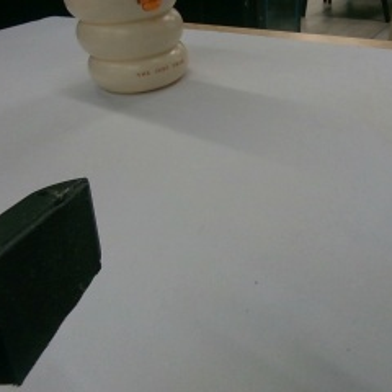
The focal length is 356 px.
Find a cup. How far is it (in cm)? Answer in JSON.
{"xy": [131, 43], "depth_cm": 31.9}
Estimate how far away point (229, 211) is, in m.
0.205
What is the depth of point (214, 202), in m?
0.213
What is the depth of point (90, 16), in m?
0.311
